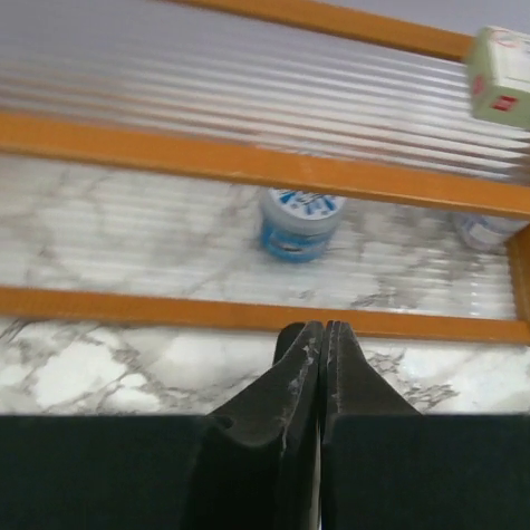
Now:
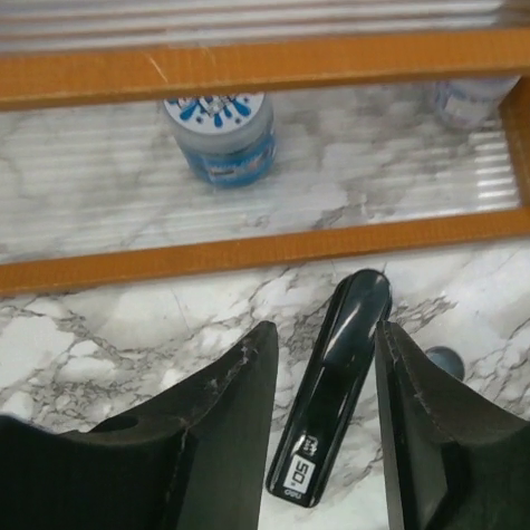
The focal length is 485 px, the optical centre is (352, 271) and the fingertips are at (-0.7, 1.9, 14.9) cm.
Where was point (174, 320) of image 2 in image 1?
[219, 368]
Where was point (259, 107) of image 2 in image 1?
[341, 206]
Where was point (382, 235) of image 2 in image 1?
[410, 324]
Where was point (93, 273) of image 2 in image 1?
[163, 313]
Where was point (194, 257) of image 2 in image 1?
[252, 315]
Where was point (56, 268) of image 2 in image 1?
[131, 303]
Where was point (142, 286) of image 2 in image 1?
[195, 332]
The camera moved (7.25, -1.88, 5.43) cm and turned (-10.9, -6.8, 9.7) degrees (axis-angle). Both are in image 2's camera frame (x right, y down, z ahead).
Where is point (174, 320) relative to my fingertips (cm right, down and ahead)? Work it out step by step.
Match in image 1: (219, 368)
Lens distortion: small
Corrected for the turn = (219, 368) rotated by (10.9, 6.8, -9.7) degrees = (291, 289)
Shift in x = 291 - 174 = 117 px
Pixels from centre = 291 - 352 = -61 px
Depth = (focal length * move right - pixels from centre * move ahead) / shift = (485 * 7.25 - (-61) * 5.43) / 117 = (3516.25 - (-331.23)) / 117 = 3847.48 / 117 = 32.9 cm
Right of the camera = (x - centre x) * depth / focal length = (174 - 352) * 32.9 / 485 = -12.1 cm
Down from the camera = (y - centre y) * depth / focal length = (320 - 271) * 32.9 / 485 = 3.3 cm
From the fingertips = (right, down, depth) - fingertips = (-12.1, 3.3, 32.9) - (-0.7, 1.9, 14.9) = (-11.4, 1.4, 18.0) cm
Between the fingers? no
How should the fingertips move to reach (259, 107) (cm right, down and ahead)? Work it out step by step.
Match in image 1: (341, 206)
Lens distortion: small
Corrected for the turn = (341, 206) rotated by (10.9, 6.8, -9.7) degrees = (380, 106)
Shift in x = 380 - 259 = 121 px
Pixels from centre = 380 - 352 = 28 px
Depth = (focal length * move right - pixels from centre * move ahead) / shift = (485 * 7.25 - 28 * 5.43) / 121 = (3516.25 - 152.04) / 121 = 3364.21 / 121 = 27.8 cm
Right of the camera = (x - centre x) * depth / focal length = (259 - 352) * 27.8 / 485 = -5.3 cm
Down from the camera = (y - centre y) * depth / focal length = (107 - 271) * 27.8 / 485 = -9.4 cm
From the fingertips = (right, down, depth) - fingertips = (-5.3, -9.4, 27.8) - (-0.7, 1.9, 14.9) = (-4.6, -11.3, 12.9) cm
Between the fingers? no
